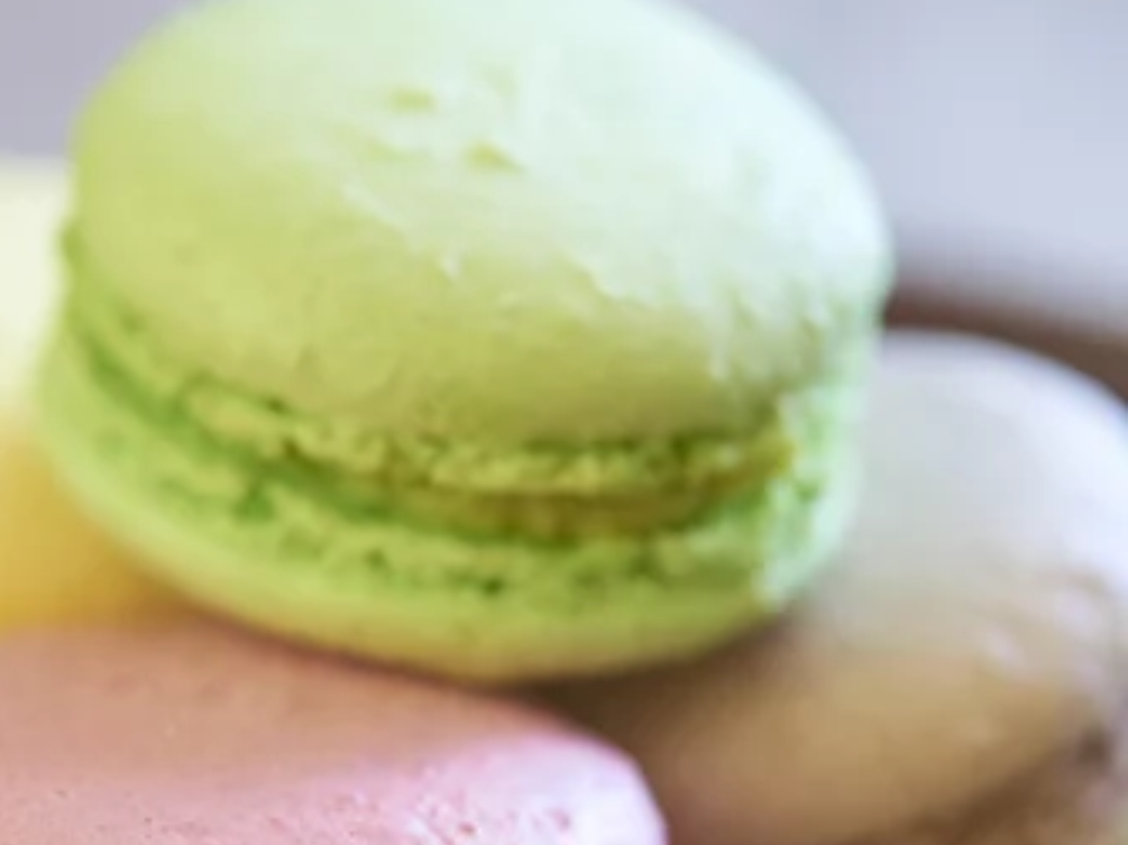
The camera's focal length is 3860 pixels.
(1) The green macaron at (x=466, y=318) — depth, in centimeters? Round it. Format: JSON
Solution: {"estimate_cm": 19}
